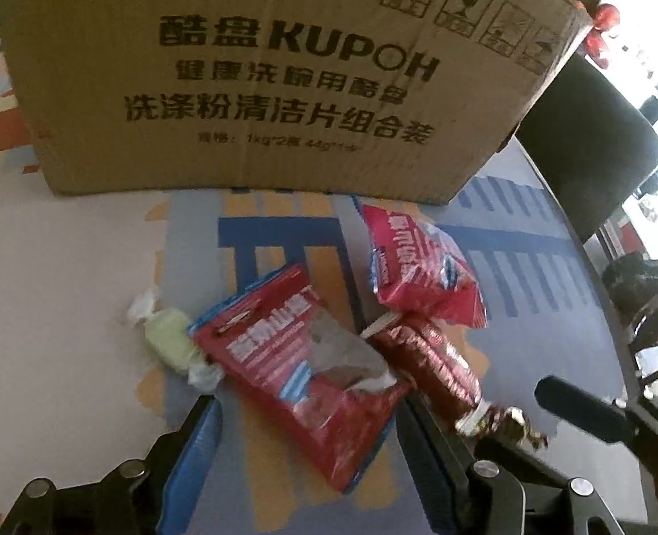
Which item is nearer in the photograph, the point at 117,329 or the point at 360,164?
the point at 117,329

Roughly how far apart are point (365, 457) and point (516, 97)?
0.544ft

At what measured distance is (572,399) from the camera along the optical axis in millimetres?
128

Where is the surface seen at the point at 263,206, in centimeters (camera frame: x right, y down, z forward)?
(-3.3, -3.1, 17.3)

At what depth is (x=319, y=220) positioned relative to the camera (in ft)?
0.58

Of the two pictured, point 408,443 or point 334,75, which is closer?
point 408,443

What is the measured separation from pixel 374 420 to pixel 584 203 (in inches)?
23.92

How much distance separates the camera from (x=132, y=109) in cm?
11.3

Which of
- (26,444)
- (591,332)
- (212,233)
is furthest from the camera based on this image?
(591,332)

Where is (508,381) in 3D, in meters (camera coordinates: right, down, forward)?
(0.096, 0.057, 0.160)

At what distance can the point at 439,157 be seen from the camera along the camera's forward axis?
16.7cm

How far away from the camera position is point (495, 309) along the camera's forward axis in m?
0.18

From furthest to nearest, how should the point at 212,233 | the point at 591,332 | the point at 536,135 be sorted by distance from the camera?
the point at 536,135
the point at 591,332
the point at 212,233

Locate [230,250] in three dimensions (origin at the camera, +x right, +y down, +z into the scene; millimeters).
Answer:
(-44, -8, 155)

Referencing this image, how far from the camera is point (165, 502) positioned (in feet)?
0.19

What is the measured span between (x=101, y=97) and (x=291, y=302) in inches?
4.47

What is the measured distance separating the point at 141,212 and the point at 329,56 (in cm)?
11.1

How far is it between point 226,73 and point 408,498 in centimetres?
18.0

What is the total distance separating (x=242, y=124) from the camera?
13.5 cm

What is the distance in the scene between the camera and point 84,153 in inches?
4.85

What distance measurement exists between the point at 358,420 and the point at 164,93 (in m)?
0.14

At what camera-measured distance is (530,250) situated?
0.728ft
